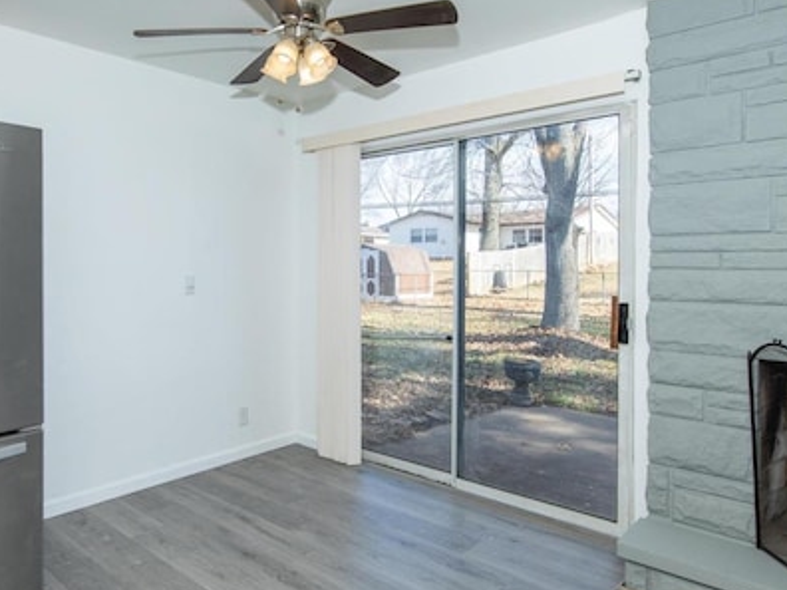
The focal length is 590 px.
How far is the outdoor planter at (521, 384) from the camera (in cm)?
346.1
